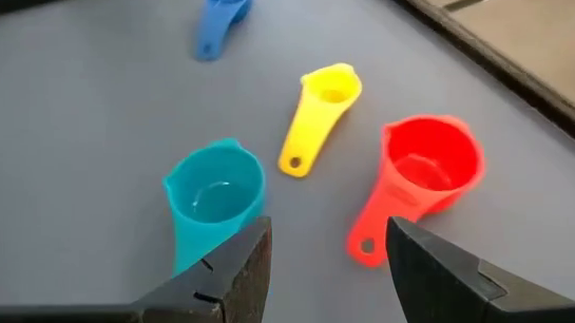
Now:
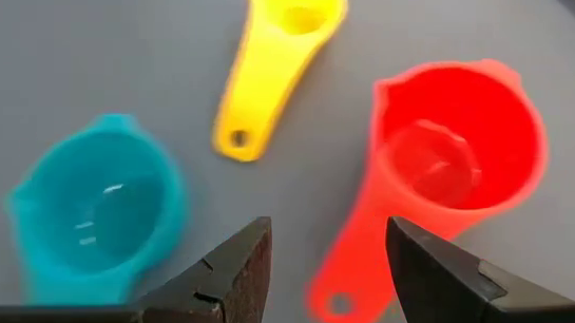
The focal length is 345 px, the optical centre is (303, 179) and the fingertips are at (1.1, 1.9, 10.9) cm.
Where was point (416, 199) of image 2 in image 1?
[412, 184]
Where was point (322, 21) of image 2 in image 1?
[347, 97]
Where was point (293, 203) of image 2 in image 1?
[331, 203]
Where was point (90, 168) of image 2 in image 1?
[210, 168]
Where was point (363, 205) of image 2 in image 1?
[378, 191]
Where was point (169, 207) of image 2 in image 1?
[264, 190]
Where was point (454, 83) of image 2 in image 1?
[429, 129]
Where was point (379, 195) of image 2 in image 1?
[389, 183]
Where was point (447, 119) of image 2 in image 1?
[427, 152]
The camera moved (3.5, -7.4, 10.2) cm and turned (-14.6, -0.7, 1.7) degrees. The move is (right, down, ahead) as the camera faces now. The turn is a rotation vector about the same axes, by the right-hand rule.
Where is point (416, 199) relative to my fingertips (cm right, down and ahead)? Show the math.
Match in image 1: (412, 184)
Lens distortion: small
Corrected for the turn = (412, 184) rotated by (14.6, 0.7, -1.7) degrees = (419, 91)
Shift in y = 91 − 199 = -108 px
Pixels from centre = 91 − 179 = -88 px
Depth = (focal length × move down − pixels from centre × move ahead) / shift = (345 × (-7.4) − (-88) × 10.2) / (-108) = (-2553 − (-897.6)) / (-108) = -1655.4 / (-108) = 15.3 cm
Right of the camera = (x − centre x) × depth / focal length = (416 − 303) × 15.3 / 345 = 5.0 cm
Down from the camera = (y − centre y) × depth / focal length = (199 − 179) × 15.3 / 345 = 0.9 cm
Offset = (right, down, depth) − fingertips = (5.0, 0.9, 15.3) − (1.1, 1.9, 10.9) = (3.9, -1.0, 4.4) cm
Between the fingers? no
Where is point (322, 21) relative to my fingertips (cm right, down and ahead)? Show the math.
Match in image 1: (347, 97)
Lens distortion: small
Corrected for the turn = (347, 97) rotated by (14.6, 0.7, -1.7) degrees = (352, -6)
Shift in x = 352 − 322 = 30 px
Pixels from centre = 352 − 303 = 49 px
Depth = (focal length × move right − pixels from centre × move ahead) / shift = (345 × 3.5 − 49 × 10.2) / 30 = (1207.5 − 499.8) / 30 = 707.7 / 30 = 23.6 cm
Right of the camera = (x − centre x) × depth / focal length = (322 − 303) × 23.6 / 345 = 1.3 cm
Down from the camera = (y − centre y) × depth / focal length = (21 − 179) × 23.6 / 345 = -10.8 cm
Offset = (right, down, depth) − fingertips = (1.3, -10.8, 23.6) − (1.1, 1.9, 10.9) = (0.2, -12.7, 12.7) cm
Between the fingers? no
